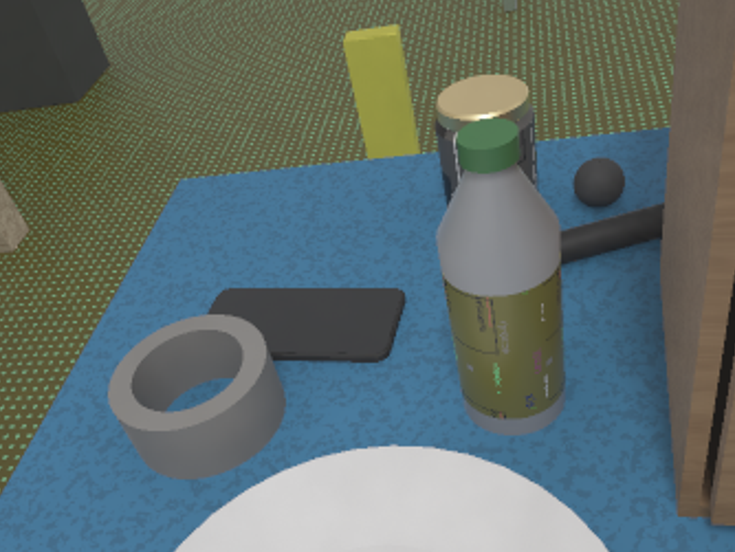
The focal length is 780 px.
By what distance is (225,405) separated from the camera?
18.54 inches

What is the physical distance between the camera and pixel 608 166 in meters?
0.61

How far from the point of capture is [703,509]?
0.40 meters

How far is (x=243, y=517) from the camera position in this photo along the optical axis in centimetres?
43.7

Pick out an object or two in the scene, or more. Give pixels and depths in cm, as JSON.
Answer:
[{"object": "bottle", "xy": [502, 286], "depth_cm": 39.9}, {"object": "ball", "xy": [599, 183], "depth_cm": 61.2}]

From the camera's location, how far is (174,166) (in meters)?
2.34

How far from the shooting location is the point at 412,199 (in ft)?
2.31

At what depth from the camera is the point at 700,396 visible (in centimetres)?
34.8

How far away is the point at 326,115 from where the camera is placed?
2.40 meters
